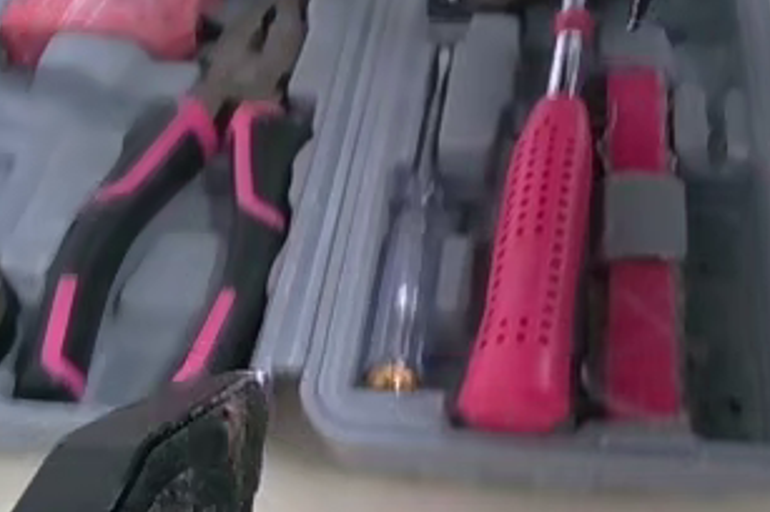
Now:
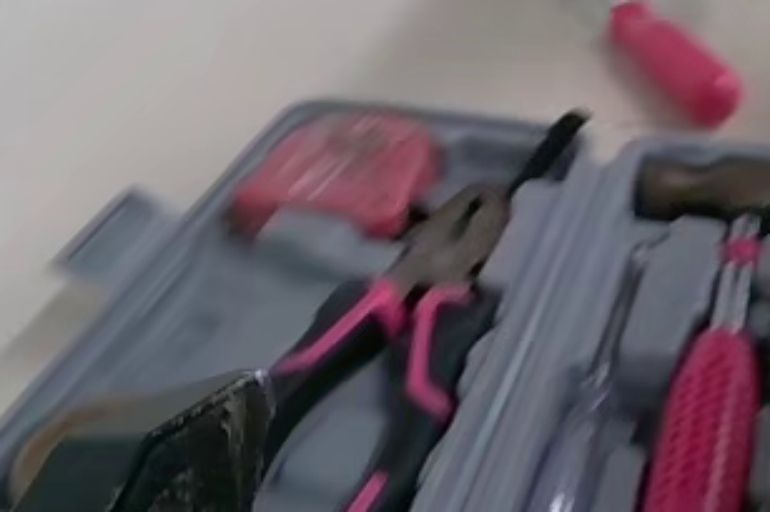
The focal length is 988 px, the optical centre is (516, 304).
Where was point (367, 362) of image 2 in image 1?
[185, 184]
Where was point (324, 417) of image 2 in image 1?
[155, 243]
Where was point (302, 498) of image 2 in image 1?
[148, 325]
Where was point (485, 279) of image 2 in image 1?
[294, 92]
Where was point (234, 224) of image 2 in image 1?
[8, 55]
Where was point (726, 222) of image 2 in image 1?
[519, 15]
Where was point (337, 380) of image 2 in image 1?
[158, 205]
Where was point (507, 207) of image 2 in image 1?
[304, 16]
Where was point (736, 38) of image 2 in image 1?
out of view
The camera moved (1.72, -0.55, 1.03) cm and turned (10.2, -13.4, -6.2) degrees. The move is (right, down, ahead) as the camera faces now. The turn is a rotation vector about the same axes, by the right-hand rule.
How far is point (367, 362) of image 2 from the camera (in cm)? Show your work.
In image 1: (185, 184)
Lens distortion: small
With the camera's turn undone = (185, 184) rotated by (-10.2, 13.4, 6.2) degrees = (434, 341)
Shift in x = 434 - 367 = 67 px
Pixels from centre = 434 - 516 = -82 px
Depth = (focal length × move right - pixels from centre × move ahead) / shift = (988 × 1.72 - (-82) × 1.03) / 67 = (1699.36 - (-84.46)) / 67 = 1783.82 / 67 = 26.6 cm
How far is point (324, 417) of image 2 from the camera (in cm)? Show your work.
In image 1: (155, 243)
Lens distortion: small
With the camera's turn undone = (155, 243) rotated by (-10.2, 13.4, 6.2) degrees = (399, 394)
Shift in x = 399 - 324 = 75 px
Pixels from centre = 399 - 516 = -117 px
Depth = (focal length × move right - pixels from centre × move ahead) / shift = (988 × 1.72 - (-117) × 1.03) / 75 = (1699.36 - (-120.51)) / 75 = 1819.87 / 75 = 24.3 cm
